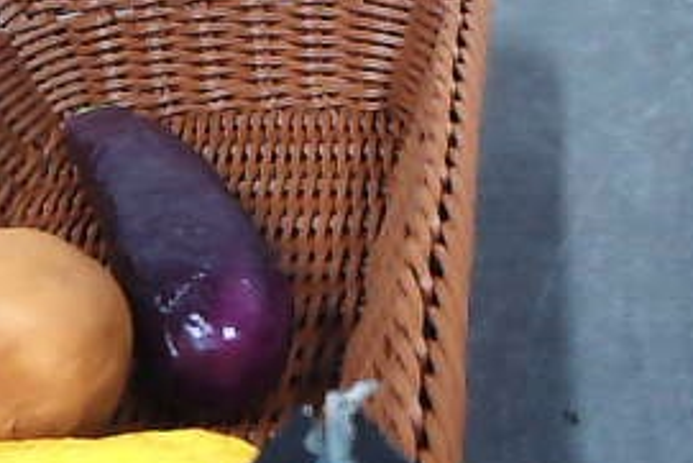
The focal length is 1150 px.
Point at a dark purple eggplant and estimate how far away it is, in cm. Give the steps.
Position in the image: (210, 298)
Endpoints: (118, 273), (257, 230)
Size in the image = √((257 − 118)² + (273 − 230)²) = 145 px
True size ≈ 3.6 cm
Distance from the camera = focal length × true size / size in the image = 1150 × 3.6 / 145 = 28.6 cm
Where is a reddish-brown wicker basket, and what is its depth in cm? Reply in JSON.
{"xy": [318, 60], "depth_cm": 40.5}
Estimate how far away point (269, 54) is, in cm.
40.8
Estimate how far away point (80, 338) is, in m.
0.252
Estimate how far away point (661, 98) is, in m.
0.404
